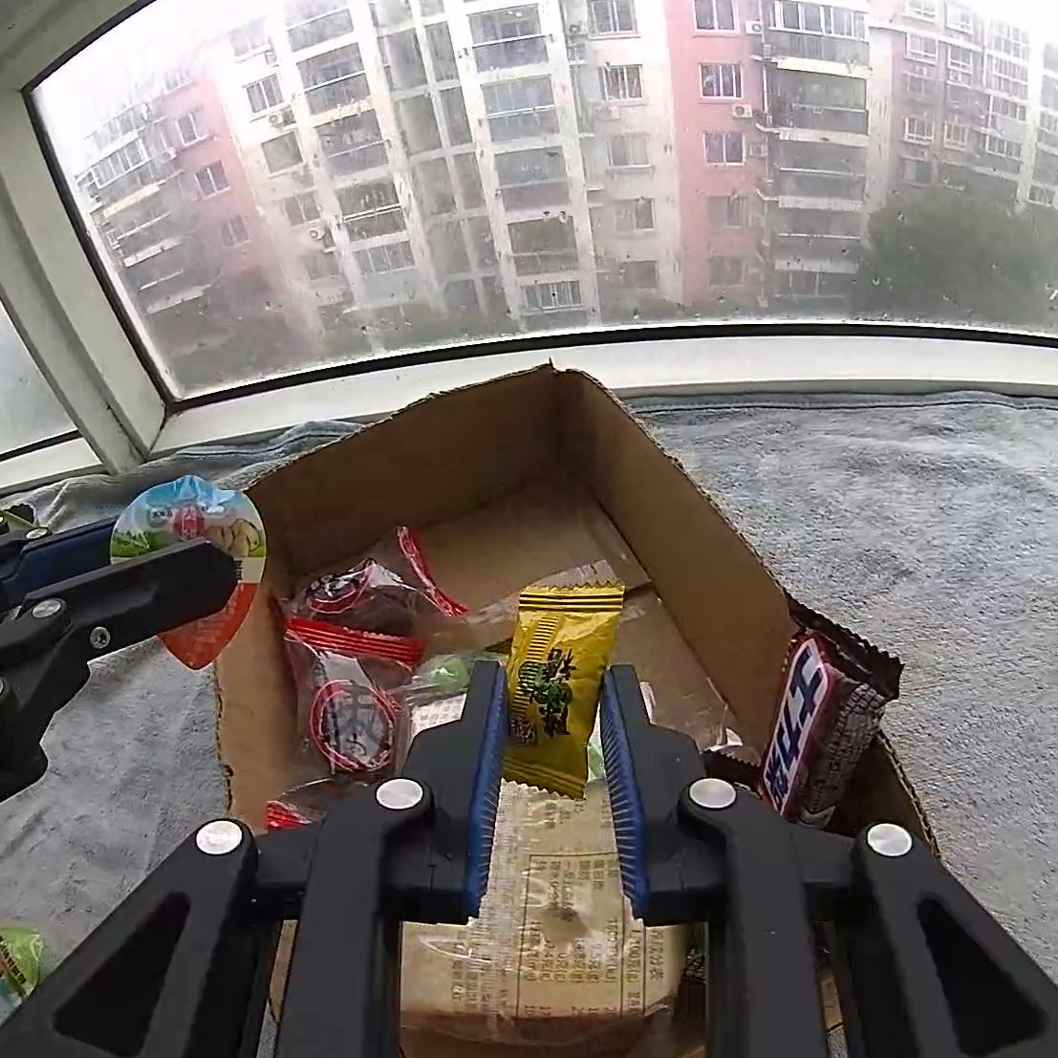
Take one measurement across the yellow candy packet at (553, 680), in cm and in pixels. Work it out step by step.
Actual size: about 4.5 cm
Endpoints: (533, 784), (573, 586)
Size in pixels = sqrt((573 - 533)^2 + (784 - 586)^2) = 202 px
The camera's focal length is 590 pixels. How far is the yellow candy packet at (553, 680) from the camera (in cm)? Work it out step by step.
Depth = focal length * actual size / size in pixels = 590 * 4.5 / 202 = 13.1 cm
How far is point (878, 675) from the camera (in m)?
0.112
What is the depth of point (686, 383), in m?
0.316
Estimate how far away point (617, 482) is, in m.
0.249
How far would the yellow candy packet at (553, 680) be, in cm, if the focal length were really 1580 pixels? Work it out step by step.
Depth = focal length * actual size / size in pixels = 1580 * 4.5 / 202 = 35.2 cm
